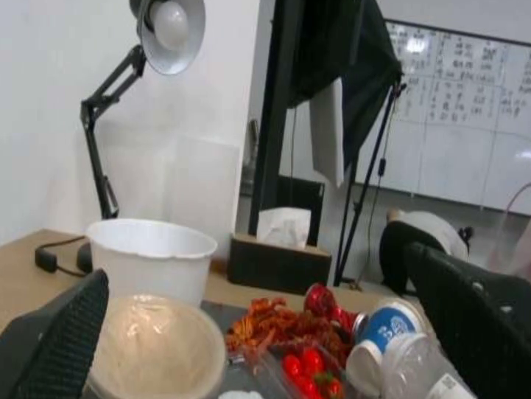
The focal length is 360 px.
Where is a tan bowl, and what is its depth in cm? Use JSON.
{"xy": [157, 366], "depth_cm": 41.4}
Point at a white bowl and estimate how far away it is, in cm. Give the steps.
Location: (150, 258)
Opposite edges: (91, 254), (209, 267)
Size in pixels = sqrt((209 - 91)^2 + (267 - 254)^2) = 119 px
Real size: about 18.4 cm
Distance from the camera = focal length * real size / size in pixels = 360 * 18.4 / 119 = 55.7 cm
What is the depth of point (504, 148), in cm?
253.3
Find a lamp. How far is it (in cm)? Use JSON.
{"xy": [166, 22], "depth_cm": 55.7}
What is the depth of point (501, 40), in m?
2.449
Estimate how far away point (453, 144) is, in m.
2.533
